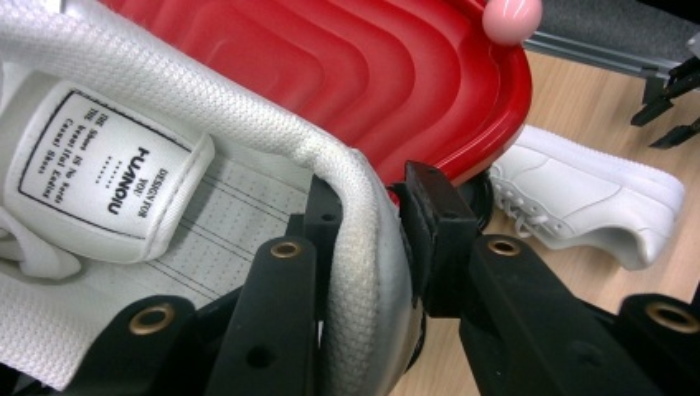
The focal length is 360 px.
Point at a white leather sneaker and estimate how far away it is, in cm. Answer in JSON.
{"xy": [581, 197], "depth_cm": 38.8}
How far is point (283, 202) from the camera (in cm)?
16.4
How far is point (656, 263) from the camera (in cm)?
42.9
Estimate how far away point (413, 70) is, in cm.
22.0
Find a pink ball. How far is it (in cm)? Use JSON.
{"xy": [510, 20], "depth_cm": 19.4}
